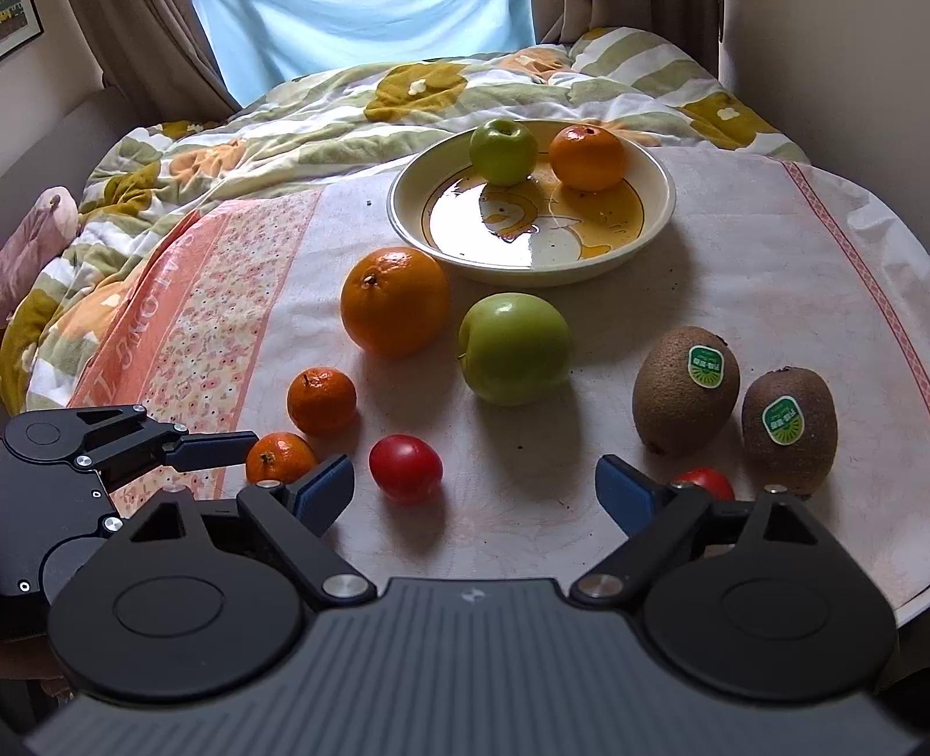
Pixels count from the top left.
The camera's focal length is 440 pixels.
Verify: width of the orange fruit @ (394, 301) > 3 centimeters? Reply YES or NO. YES
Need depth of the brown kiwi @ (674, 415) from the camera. 16.7 centimeters
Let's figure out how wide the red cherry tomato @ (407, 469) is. 3.3 centimeters
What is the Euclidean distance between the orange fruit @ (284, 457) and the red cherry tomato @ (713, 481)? 18.9 centimeters
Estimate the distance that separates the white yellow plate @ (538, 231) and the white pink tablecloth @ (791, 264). 18.9 centimeters
